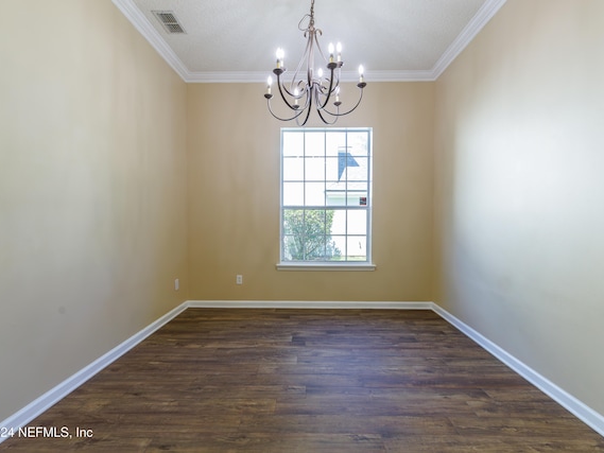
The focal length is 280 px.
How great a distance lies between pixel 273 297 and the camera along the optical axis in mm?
3688

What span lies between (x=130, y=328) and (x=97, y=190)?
48.9 inches

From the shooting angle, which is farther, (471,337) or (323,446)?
(471,337)

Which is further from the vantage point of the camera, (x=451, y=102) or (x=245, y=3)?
(x=451, y=102)

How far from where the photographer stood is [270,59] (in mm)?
3262

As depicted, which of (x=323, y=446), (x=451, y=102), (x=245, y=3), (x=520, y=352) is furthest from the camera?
(x=451, y=102)

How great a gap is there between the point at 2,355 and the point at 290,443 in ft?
5.11

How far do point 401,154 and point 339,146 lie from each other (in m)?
0.81

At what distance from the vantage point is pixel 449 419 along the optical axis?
1.59 m

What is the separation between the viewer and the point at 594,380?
1.49m

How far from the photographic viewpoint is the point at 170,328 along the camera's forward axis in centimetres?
305

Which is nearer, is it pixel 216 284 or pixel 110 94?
pixel 110 94

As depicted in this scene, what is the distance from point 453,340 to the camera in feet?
8.69

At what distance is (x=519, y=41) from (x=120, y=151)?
3.27 metres

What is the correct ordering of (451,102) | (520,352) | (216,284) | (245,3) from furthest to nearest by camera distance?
(216,284) → (451,102) → (245,3) → (520,352)

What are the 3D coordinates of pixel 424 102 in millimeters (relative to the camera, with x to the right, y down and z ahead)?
(1552, -1570, 3504)

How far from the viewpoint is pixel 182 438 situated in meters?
1.51

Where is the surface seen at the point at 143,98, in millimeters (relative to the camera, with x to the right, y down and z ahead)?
(-1513, -1236, 2801)

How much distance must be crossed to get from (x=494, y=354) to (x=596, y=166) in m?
1.65

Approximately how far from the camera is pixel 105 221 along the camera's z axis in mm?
2296

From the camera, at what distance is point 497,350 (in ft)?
7.49

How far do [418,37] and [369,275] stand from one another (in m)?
2.69

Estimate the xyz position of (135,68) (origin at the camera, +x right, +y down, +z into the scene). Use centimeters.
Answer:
(-151, -144, 266)
